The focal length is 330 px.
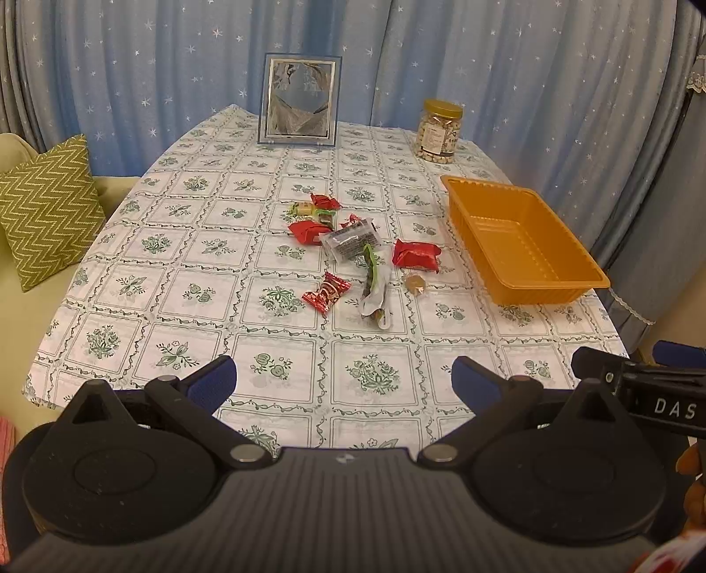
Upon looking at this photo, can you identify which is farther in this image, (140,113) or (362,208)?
(140,113)

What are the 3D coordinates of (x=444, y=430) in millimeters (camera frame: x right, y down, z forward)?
(94, 143, 276)

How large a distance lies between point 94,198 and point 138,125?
291 millimetres

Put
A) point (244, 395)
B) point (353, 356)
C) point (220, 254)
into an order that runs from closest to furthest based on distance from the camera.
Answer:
point (244, 395) → point (353, 356) → point (220, 254)

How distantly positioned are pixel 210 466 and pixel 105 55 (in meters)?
1.283

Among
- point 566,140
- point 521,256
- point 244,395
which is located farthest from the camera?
point 566,140

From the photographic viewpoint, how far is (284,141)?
2.219 ft

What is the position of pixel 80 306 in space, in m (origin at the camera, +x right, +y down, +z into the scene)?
(-0.331, 0.035, 0.317)

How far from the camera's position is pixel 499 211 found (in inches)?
22.12

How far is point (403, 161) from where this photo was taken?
0.704 metres

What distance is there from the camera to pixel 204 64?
0.767 metres

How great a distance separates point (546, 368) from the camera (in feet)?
1.095

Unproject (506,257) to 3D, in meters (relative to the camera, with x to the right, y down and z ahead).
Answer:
(0.264, -0.034, 0.490)

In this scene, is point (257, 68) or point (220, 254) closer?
point (220, 254)

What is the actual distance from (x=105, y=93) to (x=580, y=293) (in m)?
1.417

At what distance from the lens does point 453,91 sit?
84.5 cm

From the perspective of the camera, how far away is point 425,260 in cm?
42.2

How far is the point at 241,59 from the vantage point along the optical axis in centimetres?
76.8

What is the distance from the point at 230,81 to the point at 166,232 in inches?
25.31

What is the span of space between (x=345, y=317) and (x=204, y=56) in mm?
902

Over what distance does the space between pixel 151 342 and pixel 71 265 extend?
804 mm

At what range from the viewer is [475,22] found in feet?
2.213

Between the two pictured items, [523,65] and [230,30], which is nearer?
[230,30]
